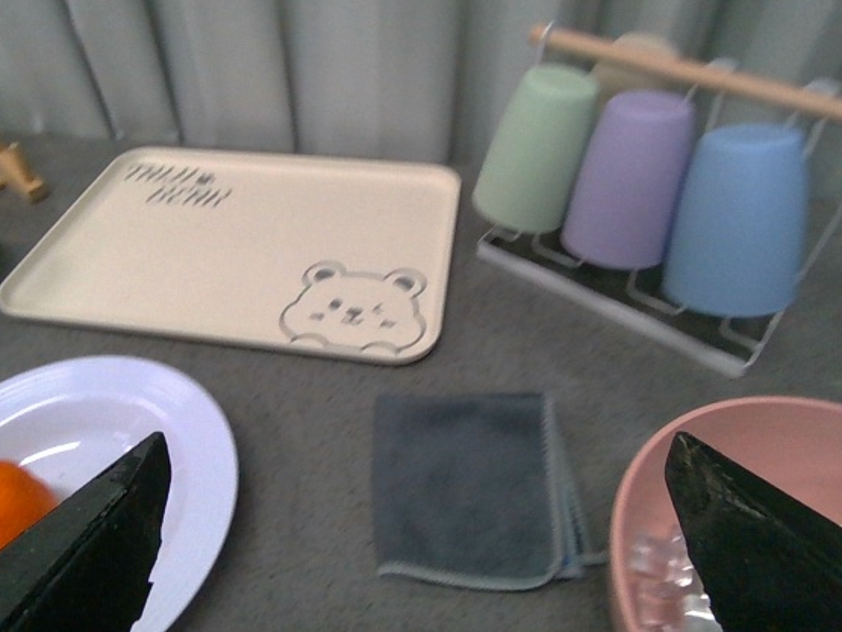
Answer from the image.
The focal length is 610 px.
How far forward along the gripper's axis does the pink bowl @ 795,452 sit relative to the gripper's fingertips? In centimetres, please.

16 centimetres

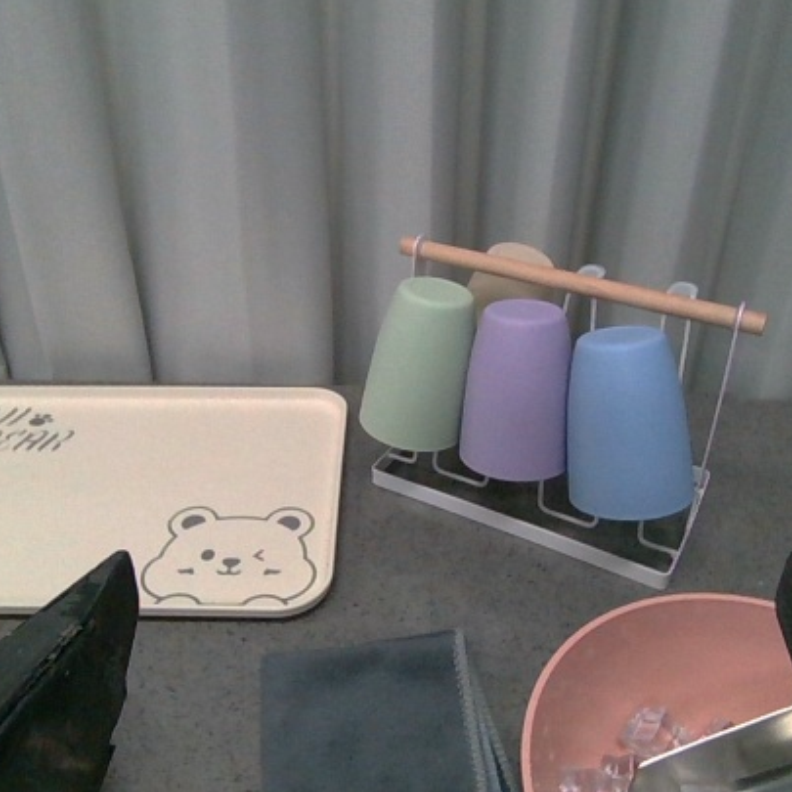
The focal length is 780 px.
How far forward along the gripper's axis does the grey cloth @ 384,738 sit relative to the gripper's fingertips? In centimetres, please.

19 centimetres

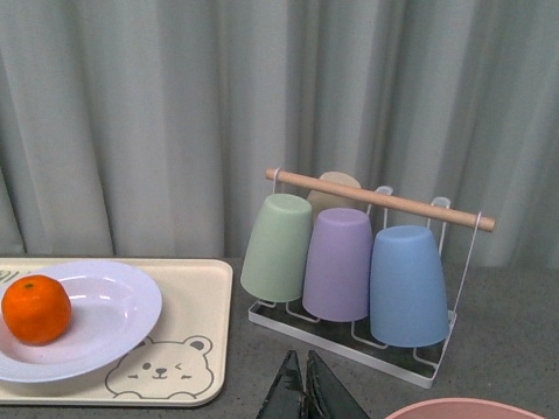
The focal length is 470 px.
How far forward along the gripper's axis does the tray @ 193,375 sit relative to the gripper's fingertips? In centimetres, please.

30 centimetres

